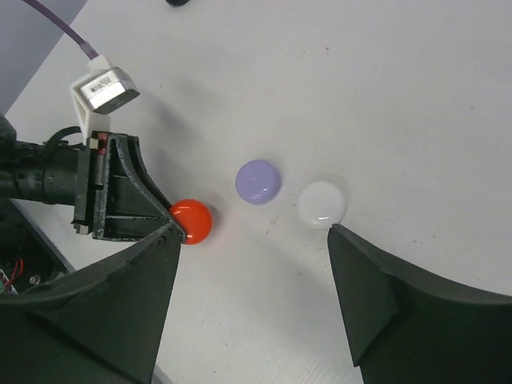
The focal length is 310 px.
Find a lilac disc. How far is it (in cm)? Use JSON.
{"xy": [258, 179], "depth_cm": 33.5}
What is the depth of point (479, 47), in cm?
31.3
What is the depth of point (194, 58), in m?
0.441
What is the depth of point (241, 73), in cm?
40.6
